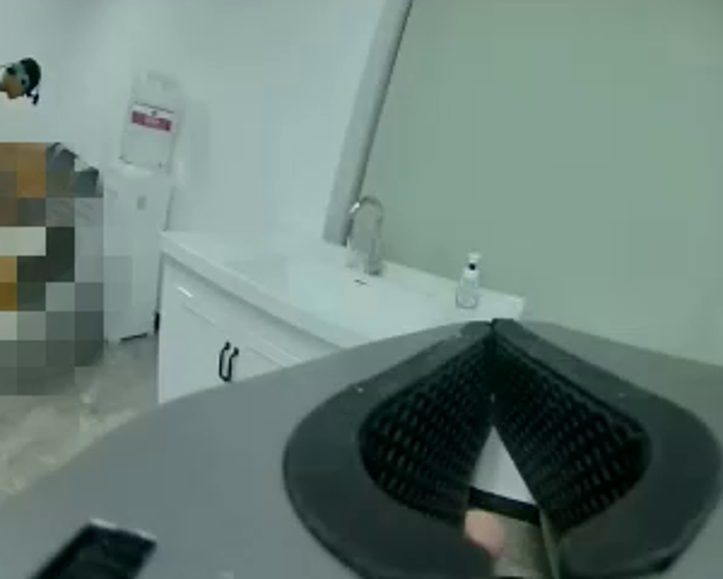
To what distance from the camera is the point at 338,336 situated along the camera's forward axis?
853mm

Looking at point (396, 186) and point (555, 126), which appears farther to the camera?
point (396, 186)

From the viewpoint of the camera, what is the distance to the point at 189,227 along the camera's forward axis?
188.6 cm

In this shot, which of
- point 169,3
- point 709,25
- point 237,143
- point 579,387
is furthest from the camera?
point 169,3

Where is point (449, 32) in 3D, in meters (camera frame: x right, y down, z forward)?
(0.308, -1.049, 1.224)

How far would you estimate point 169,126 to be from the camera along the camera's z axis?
1.787 meters

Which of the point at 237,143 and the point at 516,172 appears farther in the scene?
the point at 237,143

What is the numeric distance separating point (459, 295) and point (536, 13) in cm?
115.7

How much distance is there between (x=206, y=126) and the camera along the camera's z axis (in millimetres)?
1765

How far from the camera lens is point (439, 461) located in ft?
0.292

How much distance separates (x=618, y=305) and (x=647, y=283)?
13.3cm

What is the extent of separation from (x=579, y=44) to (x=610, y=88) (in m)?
0.225

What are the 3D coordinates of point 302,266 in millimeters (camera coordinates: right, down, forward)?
(-206, -76, 1348)

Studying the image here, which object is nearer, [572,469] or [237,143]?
[572,469]

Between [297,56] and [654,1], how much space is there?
1.577 m

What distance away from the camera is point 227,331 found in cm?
110.3

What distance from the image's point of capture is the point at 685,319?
1009 millimetres

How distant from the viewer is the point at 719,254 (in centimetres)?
89.8

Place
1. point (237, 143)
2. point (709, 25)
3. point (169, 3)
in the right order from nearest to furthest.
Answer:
point (709, 25), point (237, 143), point (169, 3)

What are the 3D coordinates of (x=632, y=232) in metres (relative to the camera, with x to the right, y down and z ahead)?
(0.930, -0.140, 1.037)

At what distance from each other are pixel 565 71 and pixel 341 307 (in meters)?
1.194

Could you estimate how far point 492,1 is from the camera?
43.52 inches

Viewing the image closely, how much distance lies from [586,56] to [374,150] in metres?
0.962
